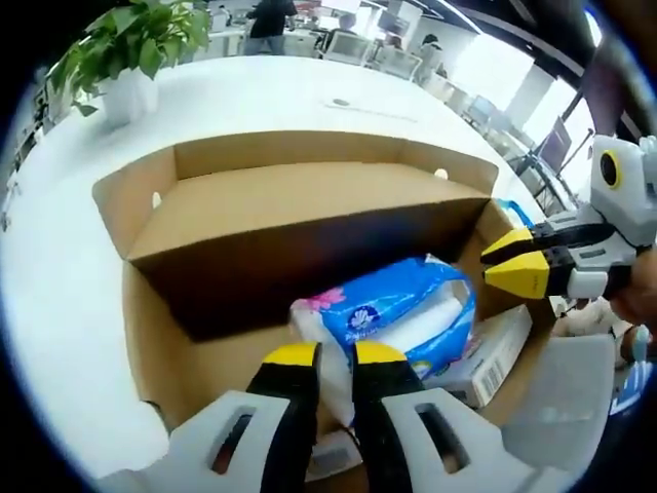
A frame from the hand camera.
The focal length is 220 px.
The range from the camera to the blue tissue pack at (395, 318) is 12.4 cm.
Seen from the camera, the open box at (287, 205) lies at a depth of 11.6 cm.
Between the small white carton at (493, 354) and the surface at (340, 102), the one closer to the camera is the small white carton at (493, 354).
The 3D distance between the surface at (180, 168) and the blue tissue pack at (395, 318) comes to 23.7 cm.
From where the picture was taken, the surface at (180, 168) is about 16.9 cm away.
